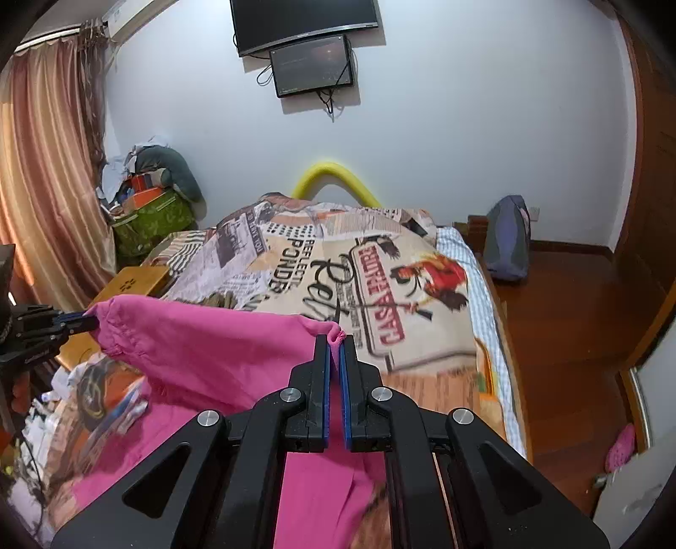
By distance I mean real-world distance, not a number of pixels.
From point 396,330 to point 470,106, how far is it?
4.133 ft

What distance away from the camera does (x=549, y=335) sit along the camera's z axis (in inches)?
33.44

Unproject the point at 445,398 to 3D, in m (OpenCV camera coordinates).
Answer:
(0.143, 0.147, 0.277)

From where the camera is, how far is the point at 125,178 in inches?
52.37

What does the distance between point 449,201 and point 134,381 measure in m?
1.551

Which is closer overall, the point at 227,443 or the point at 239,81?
the point at 227,443

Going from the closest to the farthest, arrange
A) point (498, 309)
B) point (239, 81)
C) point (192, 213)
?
1. point (498, 309)
2. point (239, 81)
3. point (192, 213)

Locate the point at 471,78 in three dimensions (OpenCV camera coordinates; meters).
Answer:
(0.699, -0.999, 0.859)

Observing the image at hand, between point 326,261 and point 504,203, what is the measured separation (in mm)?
1150

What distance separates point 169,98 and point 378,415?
1.989 metres

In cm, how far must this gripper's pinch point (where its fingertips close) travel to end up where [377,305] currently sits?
31.1

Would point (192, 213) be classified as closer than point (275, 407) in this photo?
No

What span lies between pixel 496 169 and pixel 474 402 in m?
1.347

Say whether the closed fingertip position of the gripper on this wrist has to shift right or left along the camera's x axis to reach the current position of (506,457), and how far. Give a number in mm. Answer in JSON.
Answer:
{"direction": "right", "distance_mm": 46}

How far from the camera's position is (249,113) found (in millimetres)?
1214

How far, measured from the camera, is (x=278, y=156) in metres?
1.359

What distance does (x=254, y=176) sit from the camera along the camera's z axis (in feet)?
4.785

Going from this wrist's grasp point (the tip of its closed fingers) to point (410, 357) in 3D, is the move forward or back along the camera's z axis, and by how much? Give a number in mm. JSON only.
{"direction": "forward", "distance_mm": 214}

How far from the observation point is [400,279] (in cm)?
45.7

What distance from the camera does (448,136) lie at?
1.093 m

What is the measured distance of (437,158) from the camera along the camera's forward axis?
118.1 cm

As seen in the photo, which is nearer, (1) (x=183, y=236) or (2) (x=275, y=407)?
(2) (x=275, y=407)

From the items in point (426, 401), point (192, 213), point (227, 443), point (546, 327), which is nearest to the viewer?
point (227, 443)

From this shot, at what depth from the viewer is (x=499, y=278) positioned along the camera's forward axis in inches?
43.96

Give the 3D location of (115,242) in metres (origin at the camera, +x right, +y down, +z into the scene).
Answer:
(-1.510, -0.264, 1.368)

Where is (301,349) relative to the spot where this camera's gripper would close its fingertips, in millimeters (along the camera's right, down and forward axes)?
(-17, 1, 9)

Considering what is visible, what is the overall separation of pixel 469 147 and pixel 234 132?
1.325 m
